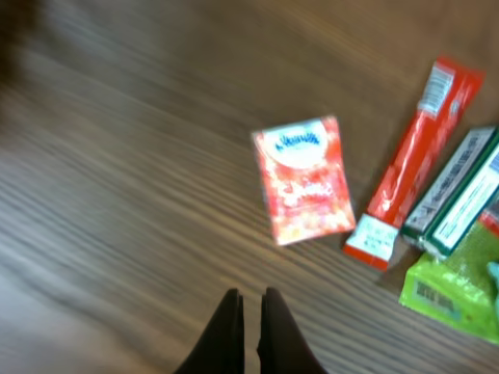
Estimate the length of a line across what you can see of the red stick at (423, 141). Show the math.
Physical span ≈ 15.4 cm
Endpoints: (364, 262), (461, 66)
Span in pixels = sqrt((461 - 364)^2 + (262 - 66)^2) = 219 px
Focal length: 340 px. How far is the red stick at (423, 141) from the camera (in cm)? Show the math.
Distance = focal length * physical span / span in pixels = 340 * 15.4 / 219 = 23.9 cm
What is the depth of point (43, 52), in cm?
21.0
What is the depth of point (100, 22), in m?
0.211
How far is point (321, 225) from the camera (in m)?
0.227
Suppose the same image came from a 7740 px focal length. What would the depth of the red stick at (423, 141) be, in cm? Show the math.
Distance = focal length * physical span / span in pixels = 7740 * 15.4 / 219 = 544.3 cm
